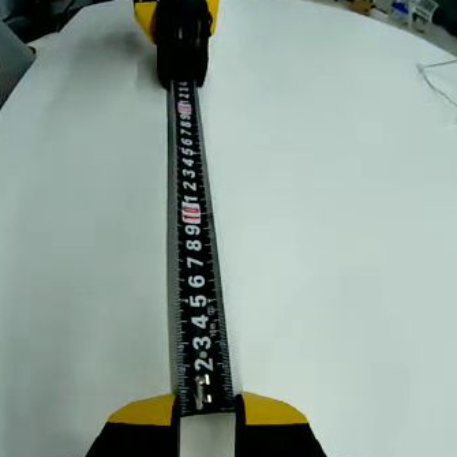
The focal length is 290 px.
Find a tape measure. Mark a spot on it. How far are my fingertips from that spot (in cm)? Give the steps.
Where the fingertips would meet: pixel (217, 382), depth ≈ 12.5 cm
Tape measure: pixel (199, 344), depth ≈ 12.7 cm
Forward = object depth - fingertip depth = 12.7 - 12.5 = 0.2 cm
Right of the fingertips ≈ -0.8 cm
Down from the fingertips ≈ -1.9 cm
Straight-line distance = √(forward² + right² + down²) = √(0.2² + (-0.8)² + (-1.9)²) = 2.1 cm
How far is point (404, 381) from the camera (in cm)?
13.2
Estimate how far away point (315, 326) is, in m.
0.14
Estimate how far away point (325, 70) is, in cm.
25.5
